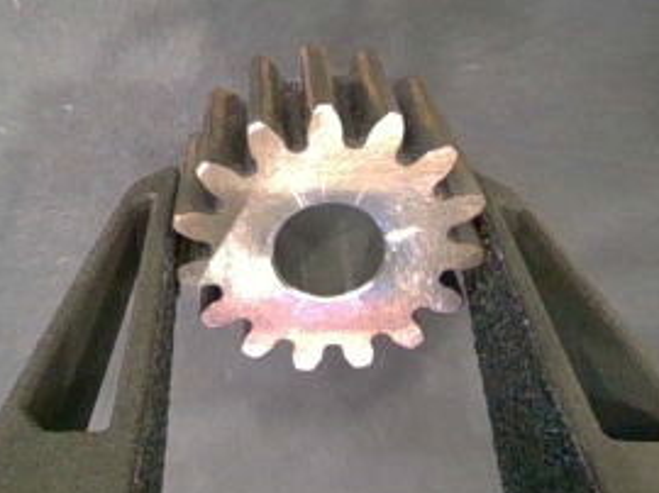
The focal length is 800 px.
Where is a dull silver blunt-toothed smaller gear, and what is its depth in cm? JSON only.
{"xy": [313, 159], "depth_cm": 10.0}
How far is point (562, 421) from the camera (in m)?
0.077
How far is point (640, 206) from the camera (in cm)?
17.3
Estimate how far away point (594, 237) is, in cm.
17.7
